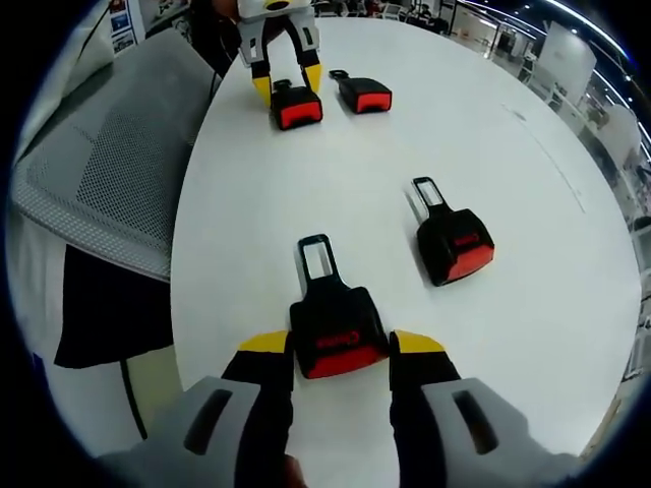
Q1. At what distance from the camera does the spot at pixel (304, 287) appear, in cm?
A1. 14.7 cm

Q2. Need the closer of the spot at pixel (235, 74) and the spot at pixel (381, 399) to the camera.
A2. the spot at pixel (381, 399)

Q3. What distance separates the spot at pixel (381, 399) from the spot at pixel (304, 287), in cm?
A3. 9.5 cm

Q4. Which one's nearer, the spot at pixel (499, 173) or the spot at pixel (248, 415)?
A4. the spot at pixel (248, 415)

Q5. The spot at pixel (246, 84) and the spot at pixel (361, 381): which of them is farther from the lens?
A5. the spot at pixel (246, 84)

Q6. How far is the spot at pixel (361, 381) located from the spot at pixel (235, 74), in cm?
A6. 56.0 cm

Q7. Distance of the spot at pixel (246, 84) relative to the spot at pixel (248, 415), in cm?
A7. 45.2 cm

